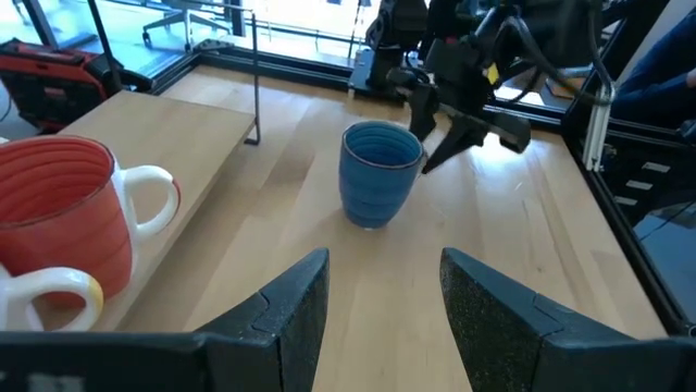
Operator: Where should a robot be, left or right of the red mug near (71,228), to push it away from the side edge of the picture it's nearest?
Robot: Left.
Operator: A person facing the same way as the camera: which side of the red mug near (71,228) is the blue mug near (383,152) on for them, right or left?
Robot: Right.
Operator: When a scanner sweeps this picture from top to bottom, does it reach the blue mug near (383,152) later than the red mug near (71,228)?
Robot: No.
